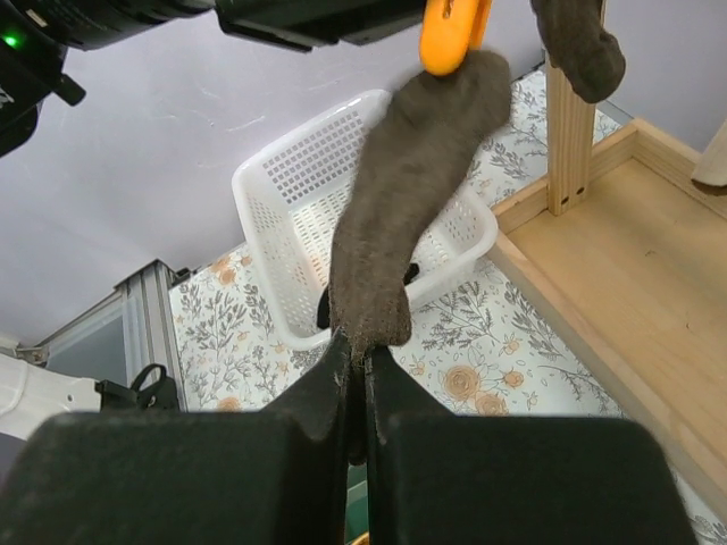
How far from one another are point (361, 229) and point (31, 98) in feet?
0.54

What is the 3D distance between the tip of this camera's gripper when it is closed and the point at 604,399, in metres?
0.39

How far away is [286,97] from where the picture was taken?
25.12 inches

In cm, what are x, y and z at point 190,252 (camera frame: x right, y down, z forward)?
(-30.5, -4.4, 78.2)

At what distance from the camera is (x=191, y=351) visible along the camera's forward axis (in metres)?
0.65

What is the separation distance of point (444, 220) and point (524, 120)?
22.2 cm

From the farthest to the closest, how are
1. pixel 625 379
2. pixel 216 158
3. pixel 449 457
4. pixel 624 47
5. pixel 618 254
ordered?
1. pixel 216 158
2. pixel 624 47
3. pixel 618 254
4. pixel 625 379
5. pixel 449 457

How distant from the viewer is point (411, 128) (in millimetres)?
133

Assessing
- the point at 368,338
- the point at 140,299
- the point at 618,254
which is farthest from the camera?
the point at 140,299

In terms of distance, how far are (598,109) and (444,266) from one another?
1.261 feet

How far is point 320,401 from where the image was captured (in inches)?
3.33

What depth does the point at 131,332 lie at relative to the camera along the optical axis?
71.9 centimetres

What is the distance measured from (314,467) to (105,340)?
2.645ft

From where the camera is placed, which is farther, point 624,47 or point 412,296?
point 624,47

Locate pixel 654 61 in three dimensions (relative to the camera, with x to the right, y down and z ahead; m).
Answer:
(0.354, -0.262, 0.536)

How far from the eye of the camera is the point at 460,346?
1.696 ft

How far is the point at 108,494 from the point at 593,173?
61.6cm

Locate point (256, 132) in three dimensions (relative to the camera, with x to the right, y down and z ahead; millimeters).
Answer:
(-160, -215, 660)

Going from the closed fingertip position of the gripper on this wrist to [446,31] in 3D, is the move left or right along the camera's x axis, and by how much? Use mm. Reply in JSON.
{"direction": "right", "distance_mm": 25}

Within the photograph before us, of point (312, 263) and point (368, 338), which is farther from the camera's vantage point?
point (312, 263)

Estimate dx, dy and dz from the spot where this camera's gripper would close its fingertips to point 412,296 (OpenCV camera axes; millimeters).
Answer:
(51, 1, 305)

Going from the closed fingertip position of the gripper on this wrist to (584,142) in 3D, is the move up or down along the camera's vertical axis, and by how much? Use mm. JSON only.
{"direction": "up", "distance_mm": 163}

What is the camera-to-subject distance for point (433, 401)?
84 millimetres

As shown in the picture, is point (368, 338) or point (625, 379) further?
point (625, 379)

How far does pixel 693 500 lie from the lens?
1.236 ft

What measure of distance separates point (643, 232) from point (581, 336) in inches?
6.85

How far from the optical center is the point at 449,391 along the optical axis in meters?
0.49
